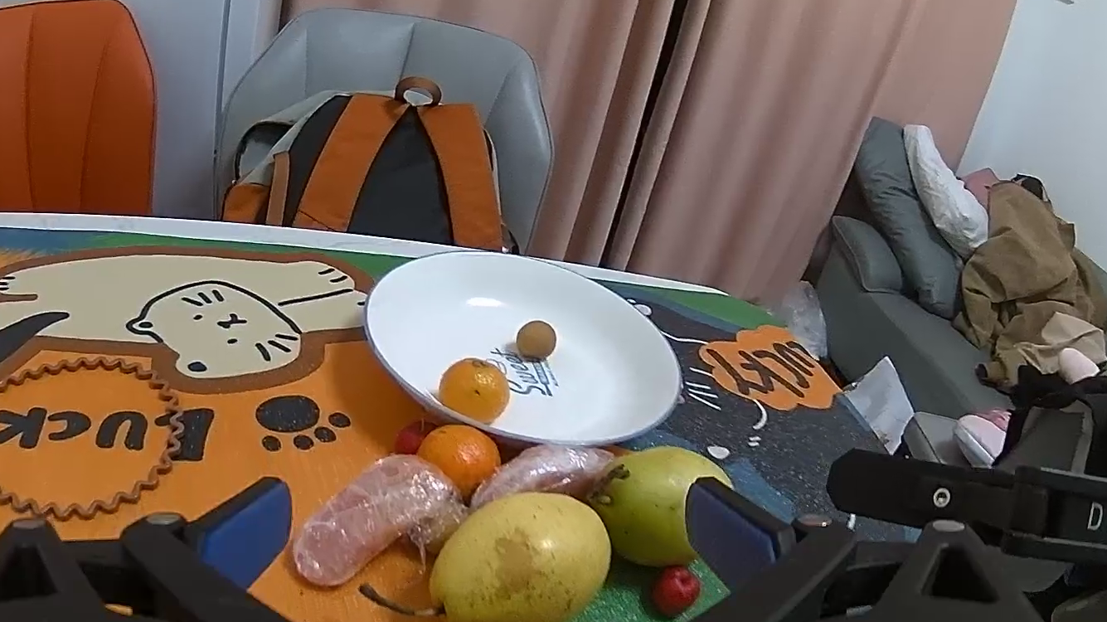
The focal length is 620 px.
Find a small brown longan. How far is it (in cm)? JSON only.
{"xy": [536, 337], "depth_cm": 41.5}
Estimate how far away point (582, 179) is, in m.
1.642
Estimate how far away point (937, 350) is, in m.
1.472
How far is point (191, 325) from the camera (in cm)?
38.2
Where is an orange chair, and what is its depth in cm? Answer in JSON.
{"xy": [30, 108], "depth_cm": 74.8}
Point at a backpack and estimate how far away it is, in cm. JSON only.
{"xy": [382, 166], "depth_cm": 74.2}
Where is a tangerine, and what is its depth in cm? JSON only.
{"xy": [473, 390], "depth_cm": 33.5}
